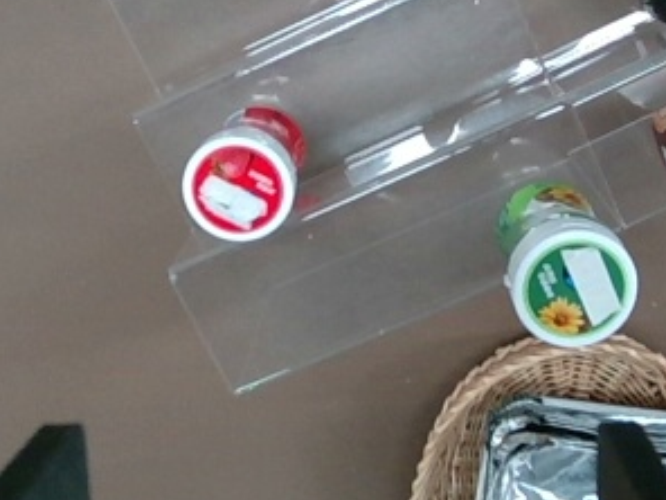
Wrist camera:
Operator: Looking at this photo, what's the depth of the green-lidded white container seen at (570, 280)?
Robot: Estimated at 0.366 meters.
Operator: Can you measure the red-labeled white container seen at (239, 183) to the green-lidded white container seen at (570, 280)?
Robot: About 0.156 meters, straight-line.
